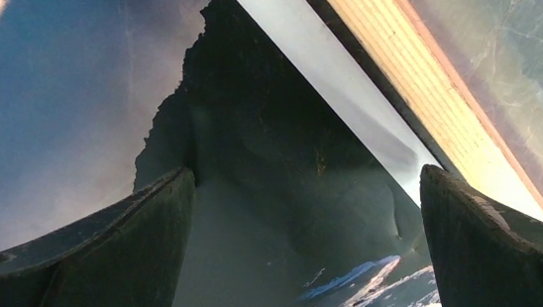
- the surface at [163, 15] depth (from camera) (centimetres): 13
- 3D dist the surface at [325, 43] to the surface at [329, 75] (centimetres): 1
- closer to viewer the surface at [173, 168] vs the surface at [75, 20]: surface at [75, 20]
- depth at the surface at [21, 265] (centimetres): 7
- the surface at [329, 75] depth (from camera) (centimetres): 14
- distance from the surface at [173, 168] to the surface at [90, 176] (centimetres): 3
